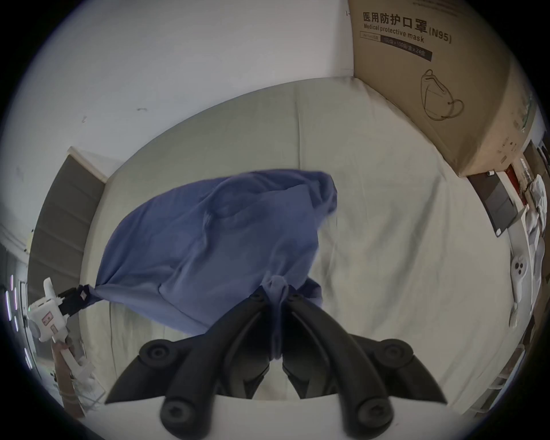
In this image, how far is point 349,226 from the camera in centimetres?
21.2

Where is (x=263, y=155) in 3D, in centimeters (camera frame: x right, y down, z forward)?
(-2.2, -12.8, 30.8)

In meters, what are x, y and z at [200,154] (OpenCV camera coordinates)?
(-0.195, -0.172, 0.374)

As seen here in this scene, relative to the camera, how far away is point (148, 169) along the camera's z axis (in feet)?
1.446

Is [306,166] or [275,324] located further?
[306,166]

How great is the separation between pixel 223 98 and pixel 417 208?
28.91 inches

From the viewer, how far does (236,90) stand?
50.8 centimetres

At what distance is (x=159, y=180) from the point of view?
38.0 centimetres

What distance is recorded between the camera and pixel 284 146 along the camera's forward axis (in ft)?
1.009

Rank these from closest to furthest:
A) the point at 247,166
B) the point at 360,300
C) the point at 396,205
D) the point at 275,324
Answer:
the point at 275,324
the point at 360,300
the point at 396,205
the point at 247,166

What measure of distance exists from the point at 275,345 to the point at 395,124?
0.471 metres

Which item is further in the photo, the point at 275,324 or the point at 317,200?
the point at 317,200

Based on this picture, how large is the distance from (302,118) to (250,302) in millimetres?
402

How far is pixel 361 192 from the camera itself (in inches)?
9.00

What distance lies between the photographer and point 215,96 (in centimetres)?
51.0

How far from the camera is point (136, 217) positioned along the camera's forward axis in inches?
12.13

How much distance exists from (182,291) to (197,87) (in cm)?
69.9

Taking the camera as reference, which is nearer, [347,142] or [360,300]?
[360,300]

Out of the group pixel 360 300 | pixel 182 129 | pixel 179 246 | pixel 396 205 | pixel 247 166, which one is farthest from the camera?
pixel 182 129

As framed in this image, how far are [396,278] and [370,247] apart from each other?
5.7cm

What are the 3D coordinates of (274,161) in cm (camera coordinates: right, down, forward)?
(-0.1, -11.1, 29.5)

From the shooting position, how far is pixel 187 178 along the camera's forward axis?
34.3cm

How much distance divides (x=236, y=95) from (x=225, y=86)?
0.060 metres
